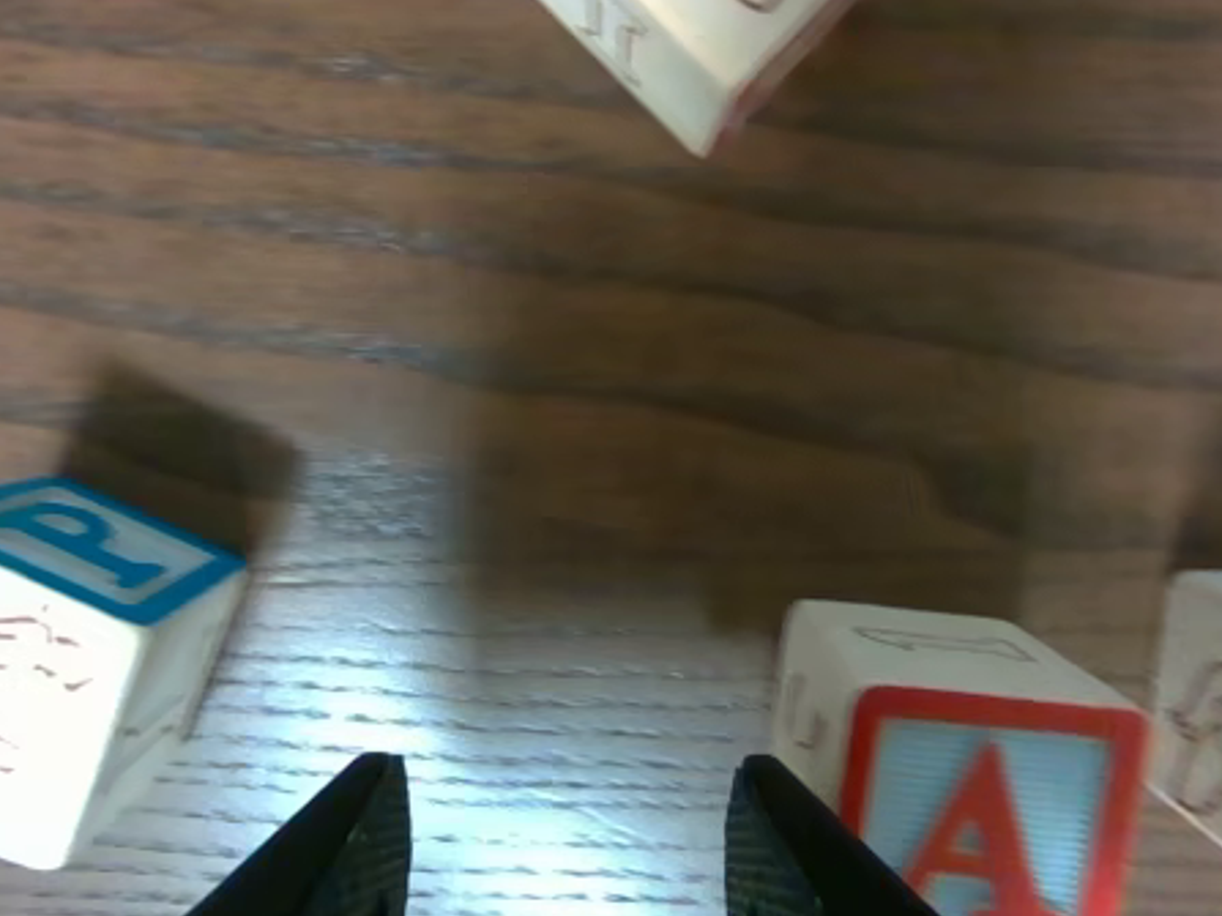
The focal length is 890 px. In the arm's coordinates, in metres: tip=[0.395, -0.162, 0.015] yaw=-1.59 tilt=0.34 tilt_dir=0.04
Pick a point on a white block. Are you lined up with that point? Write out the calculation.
White block: pixel (701, 47)
Spot straight below the gripper: (556, 717)
Gap right in the image ≈ 0.013 m
Gap up in the image ≈ 0.073 m
Image right, in the arm's axes = (cos(yaw), sin(yaw)) = (cos(-1.59), sin(-1.59)) = (-0.019, -1.000)
Image up, in the arm's axes = (-sin(yaw), cos(yaw)) = (1.000, -0.019)
Move = gap right · image right + gap up · image up = 0.013 · (-0.019, -1.000) + 0.073 · (1.000, -0.019) = (0.073, -0.014) m
Target = tip + move = (0.395, -0.162) + (0.073, -0.014) = (0.468, -0.176) m
Distance to move = √(0.073² + (-0.014)²) = 0.074 m
Lined up (within 0.02 m)? 0.074 ≥ 0.02, so no
